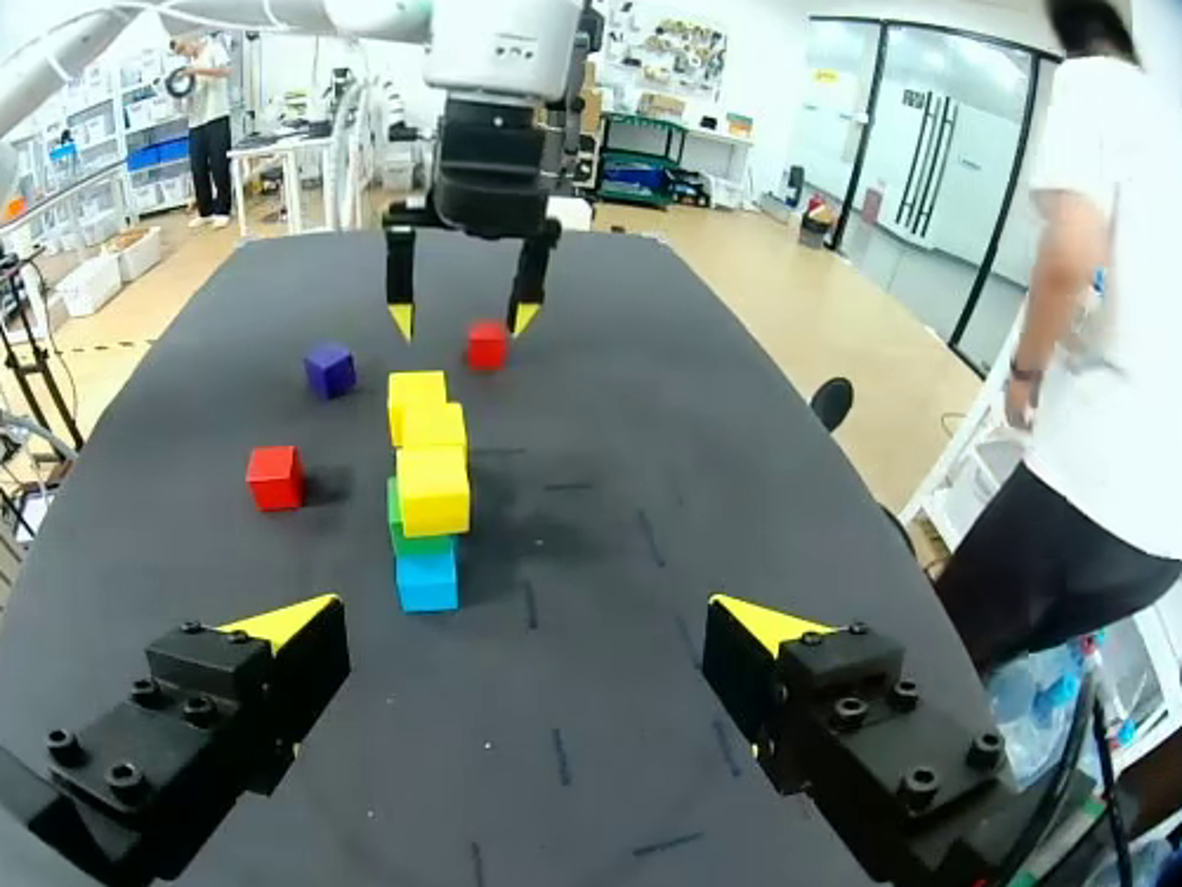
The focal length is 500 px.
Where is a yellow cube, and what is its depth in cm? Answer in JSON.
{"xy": [430, 475], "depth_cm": 21.3}
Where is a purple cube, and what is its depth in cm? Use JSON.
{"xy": [331, 364], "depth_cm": 36.7}
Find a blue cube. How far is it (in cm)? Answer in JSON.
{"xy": [425, 576], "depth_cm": 24.0}
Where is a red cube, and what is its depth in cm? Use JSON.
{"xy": [274, 475], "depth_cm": 27.5}
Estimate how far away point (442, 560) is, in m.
0.24
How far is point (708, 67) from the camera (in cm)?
357.8
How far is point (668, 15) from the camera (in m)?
3.21
